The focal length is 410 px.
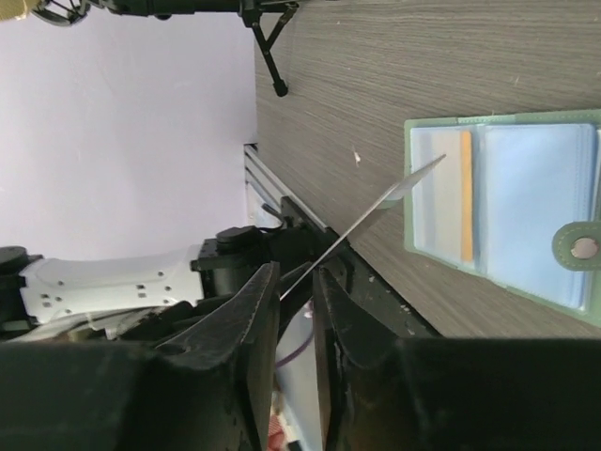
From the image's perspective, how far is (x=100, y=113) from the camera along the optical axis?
634 mm

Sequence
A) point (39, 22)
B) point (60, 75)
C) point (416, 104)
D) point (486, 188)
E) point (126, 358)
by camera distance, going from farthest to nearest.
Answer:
point (60, 75), point (39, 22), point (416, 104), point (486, 188), point (126, 358)

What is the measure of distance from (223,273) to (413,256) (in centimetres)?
21.1

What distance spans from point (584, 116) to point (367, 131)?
198mm

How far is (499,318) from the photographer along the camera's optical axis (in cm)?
26.3

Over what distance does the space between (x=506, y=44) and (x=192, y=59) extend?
0.544 meters

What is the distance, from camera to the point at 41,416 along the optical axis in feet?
0.100

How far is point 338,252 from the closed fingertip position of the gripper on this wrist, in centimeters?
32.1

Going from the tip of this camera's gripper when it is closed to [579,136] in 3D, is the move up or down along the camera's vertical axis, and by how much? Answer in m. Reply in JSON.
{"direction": "up", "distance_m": 0.058}

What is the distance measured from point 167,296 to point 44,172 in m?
0.359

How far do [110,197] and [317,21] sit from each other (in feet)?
1.562

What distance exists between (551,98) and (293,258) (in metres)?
0.337

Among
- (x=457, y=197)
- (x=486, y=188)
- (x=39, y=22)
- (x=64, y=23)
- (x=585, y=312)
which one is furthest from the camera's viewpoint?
(x=39, y=22)

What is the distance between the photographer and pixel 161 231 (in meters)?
0.768

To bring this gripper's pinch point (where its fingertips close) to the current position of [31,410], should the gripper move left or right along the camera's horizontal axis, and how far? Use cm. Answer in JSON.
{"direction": "left", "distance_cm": 1.8}

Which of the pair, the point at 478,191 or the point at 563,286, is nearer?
the point at 563,286

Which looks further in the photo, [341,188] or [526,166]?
[341,188]

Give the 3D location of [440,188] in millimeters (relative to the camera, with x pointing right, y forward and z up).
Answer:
(97, 279, 26)

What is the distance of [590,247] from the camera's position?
0.166 meters

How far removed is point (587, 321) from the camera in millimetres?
202

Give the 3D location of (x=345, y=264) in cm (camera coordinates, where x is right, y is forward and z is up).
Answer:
(4.9, 44.7, -4.3)

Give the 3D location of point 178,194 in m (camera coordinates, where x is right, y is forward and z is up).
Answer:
(-0.224, 0.749, 0.056)

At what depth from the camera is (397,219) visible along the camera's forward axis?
0.351 m

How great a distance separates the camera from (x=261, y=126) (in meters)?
0.655

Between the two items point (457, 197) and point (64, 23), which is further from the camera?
point (64, 23)

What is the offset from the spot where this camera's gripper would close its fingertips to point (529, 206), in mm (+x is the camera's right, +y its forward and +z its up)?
(126, 68, 28)

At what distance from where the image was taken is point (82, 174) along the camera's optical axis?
2.180 ft
